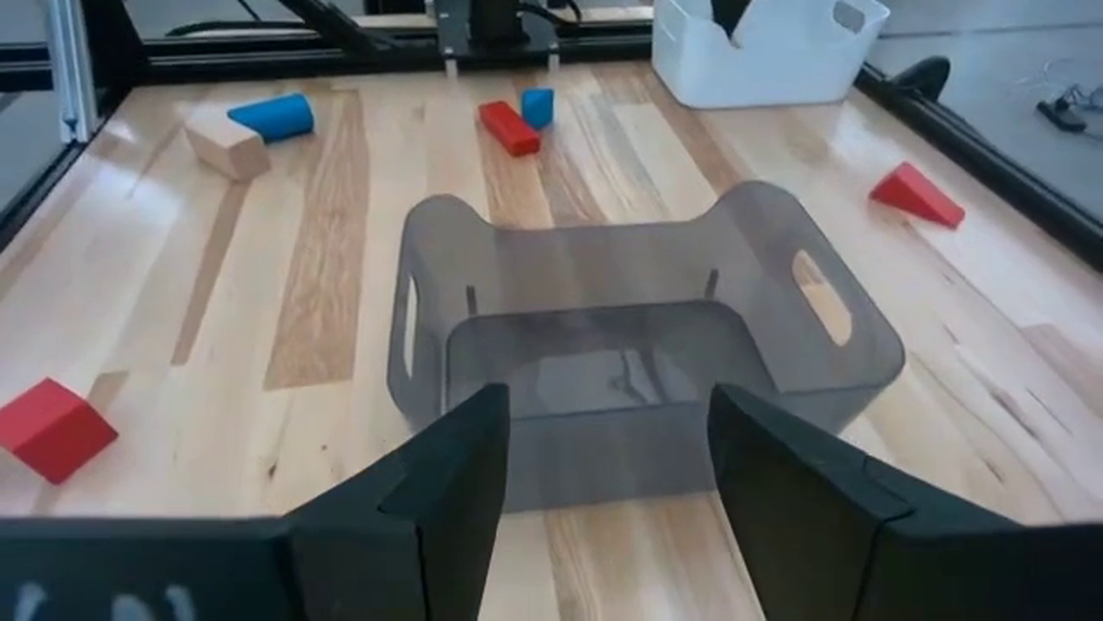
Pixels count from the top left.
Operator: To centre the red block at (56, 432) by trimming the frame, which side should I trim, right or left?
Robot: right
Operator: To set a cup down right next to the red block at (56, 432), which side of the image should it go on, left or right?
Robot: left
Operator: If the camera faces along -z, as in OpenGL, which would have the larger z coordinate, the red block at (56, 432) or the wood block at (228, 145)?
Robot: the red block
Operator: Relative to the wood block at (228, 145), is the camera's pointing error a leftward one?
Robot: no
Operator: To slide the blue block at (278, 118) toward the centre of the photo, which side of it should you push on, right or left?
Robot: left
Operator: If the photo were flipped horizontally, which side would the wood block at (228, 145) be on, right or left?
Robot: right
